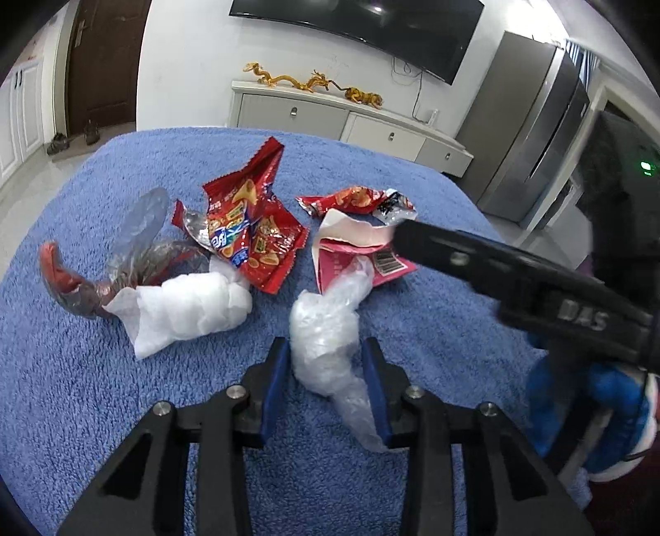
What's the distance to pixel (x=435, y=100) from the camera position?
around 1.446 m
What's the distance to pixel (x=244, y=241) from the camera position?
around 0.121 m
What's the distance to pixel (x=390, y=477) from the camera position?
around 0.092 m
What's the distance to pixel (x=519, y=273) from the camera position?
around 0.062 m
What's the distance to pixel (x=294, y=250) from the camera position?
around 0.152 m
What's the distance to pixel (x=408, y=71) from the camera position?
around 1.223 m
